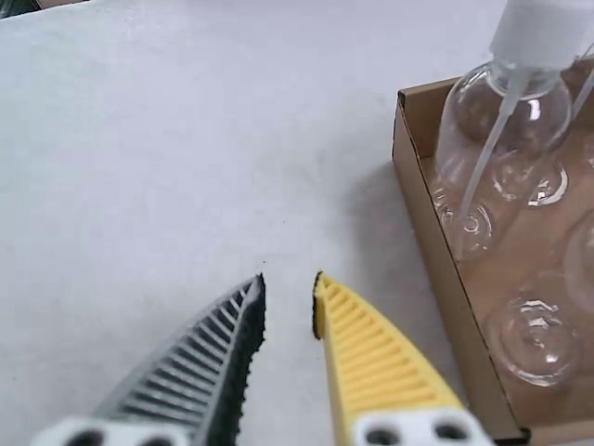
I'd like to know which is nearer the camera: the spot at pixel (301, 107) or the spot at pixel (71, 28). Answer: The spot at pixel (301, 107), it seems.
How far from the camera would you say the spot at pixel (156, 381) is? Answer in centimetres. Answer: The depth is 8.9 centimeters.
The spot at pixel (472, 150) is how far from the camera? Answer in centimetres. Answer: Maybe 14.7 centimeters.
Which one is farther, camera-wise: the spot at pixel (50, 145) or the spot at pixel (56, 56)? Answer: That's the spot at pixel (56, 56).
